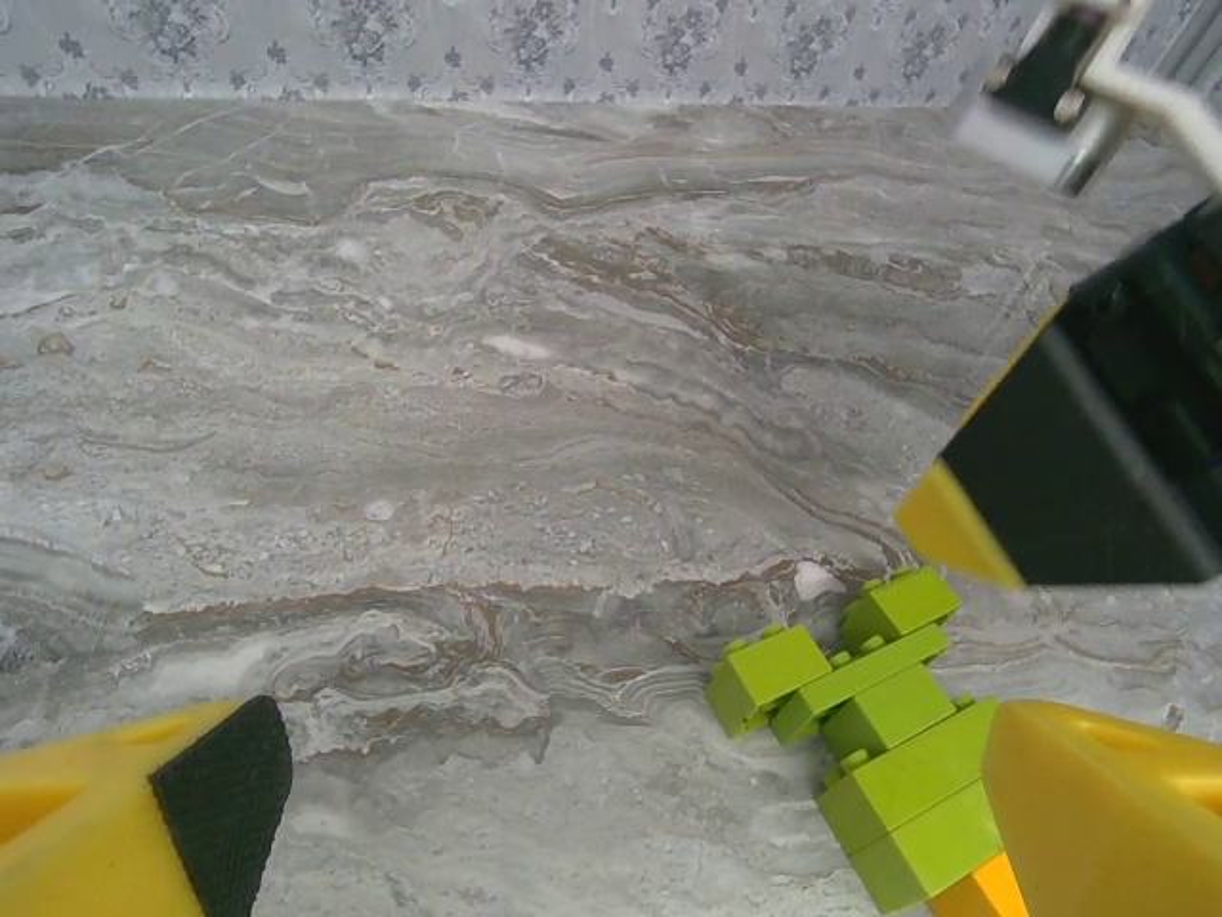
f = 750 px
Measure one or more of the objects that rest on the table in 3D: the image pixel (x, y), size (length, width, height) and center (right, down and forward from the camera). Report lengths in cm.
1. green toy block structure: [751, 681]; [3.4, 2.4, 3.3]; [5.1, 7.8, 25.8] cm
2. green toy block structure: [800, 717]; [6.5, 1.5, 3.3]; [8.5, 8.1, 26.3] cm
3. green toy block structure: [909, 702]; [3.7, 1.9, 3.2]; [9.2, 9.2, 25.5] cm

